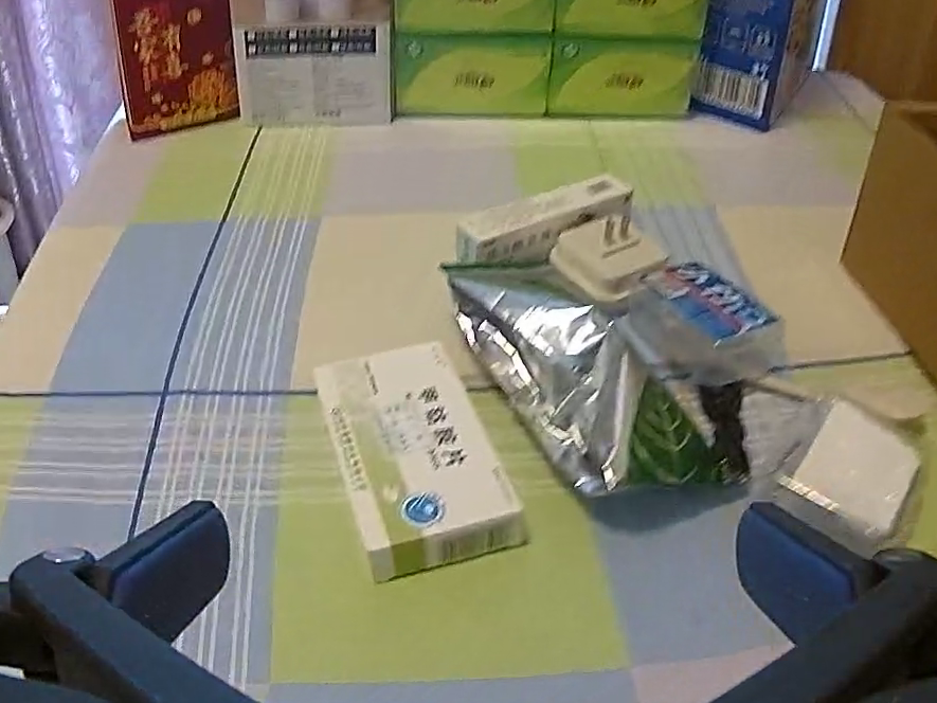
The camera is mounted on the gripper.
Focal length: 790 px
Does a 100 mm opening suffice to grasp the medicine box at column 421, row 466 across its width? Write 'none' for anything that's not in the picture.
yes

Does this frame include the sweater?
no

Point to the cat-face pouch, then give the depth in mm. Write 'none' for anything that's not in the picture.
none

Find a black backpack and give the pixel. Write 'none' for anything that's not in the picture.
none

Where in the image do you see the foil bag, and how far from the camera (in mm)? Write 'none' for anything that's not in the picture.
column 554, row 376, 395 mm

